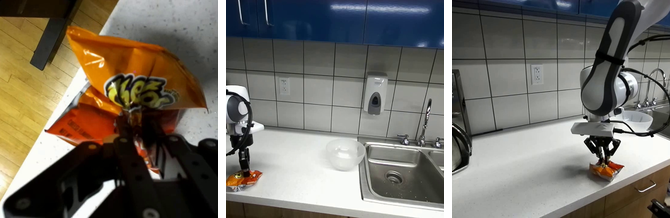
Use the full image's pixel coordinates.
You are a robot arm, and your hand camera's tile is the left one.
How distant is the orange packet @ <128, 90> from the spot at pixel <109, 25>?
71 millimetres
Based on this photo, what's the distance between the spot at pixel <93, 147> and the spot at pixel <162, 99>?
58 millimetres
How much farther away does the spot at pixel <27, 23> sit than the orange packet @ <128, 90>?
915 millimetres
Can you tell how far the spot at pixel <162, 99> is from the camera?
148 millimetres
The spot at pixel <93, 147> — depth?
119 millimetres
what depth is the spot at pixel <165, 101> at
149 millimetres
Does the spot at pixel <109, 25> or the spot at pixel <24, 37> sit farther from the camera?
the spot at pixel <24, 37>
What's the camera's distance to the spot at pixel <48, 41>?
1008 millimetres
